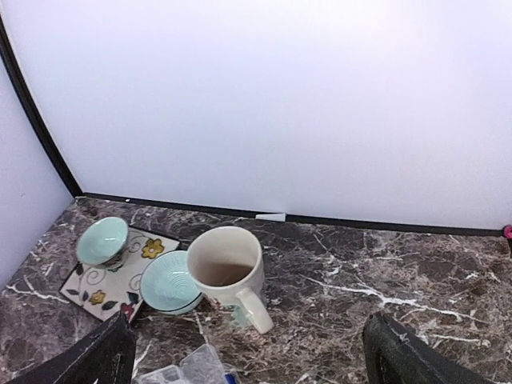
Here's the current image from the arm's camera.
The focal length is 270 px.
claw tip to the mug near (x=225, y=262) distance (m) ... 0.274
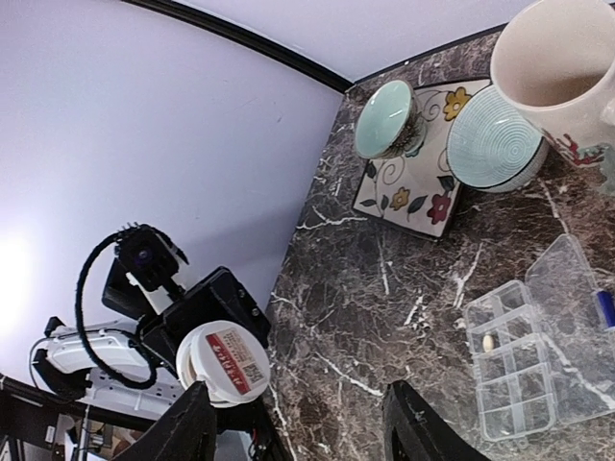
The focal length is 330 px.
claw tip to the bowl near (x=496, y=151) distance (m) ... 0.310
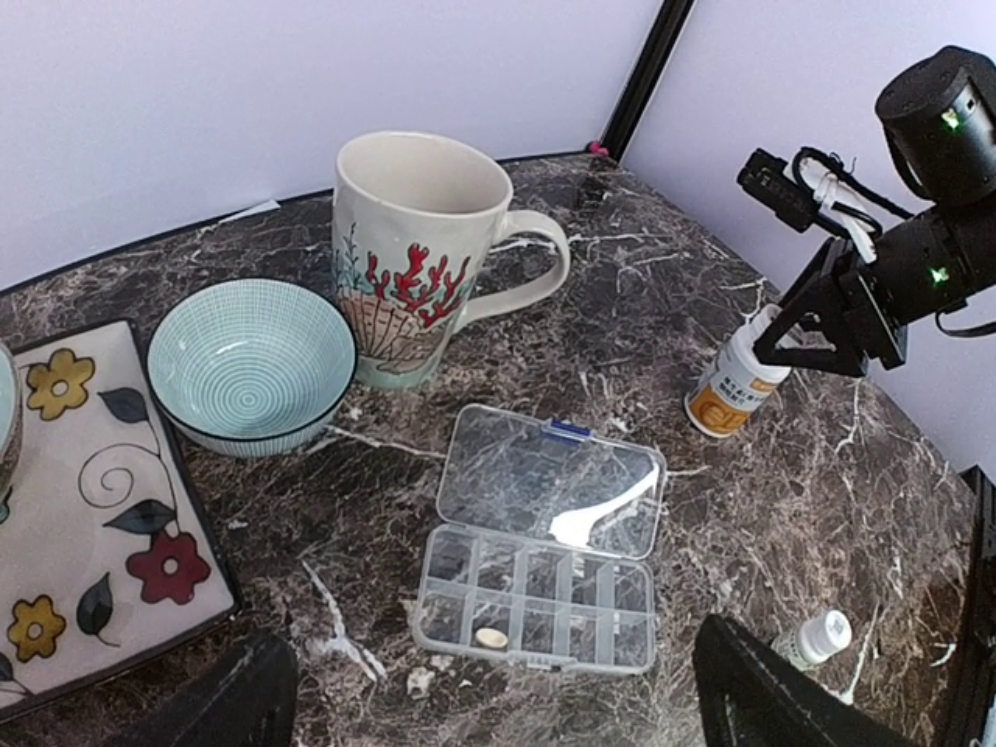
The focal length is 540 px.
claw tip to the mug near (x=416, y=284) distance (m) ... 0.201
